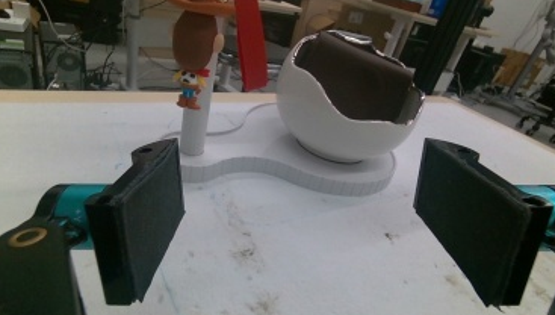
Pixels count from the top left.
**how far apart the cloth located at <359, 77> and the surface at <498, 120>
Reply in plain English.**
Looks like 341.8 centimeters.

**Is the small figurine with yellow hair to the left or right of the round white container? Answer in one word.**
Left

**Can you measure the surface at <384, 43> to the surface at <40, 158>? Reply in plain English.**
approx 261.9 centimeters

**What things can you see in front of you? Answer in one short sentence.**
I can see a white bowl with something dark brown in it, a white stand with a small figurine and a red strip hanging near its post, and a white tabletop.

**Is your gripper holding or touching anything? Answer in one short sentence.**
No, my gripper is open and isn't holding or touching anything.

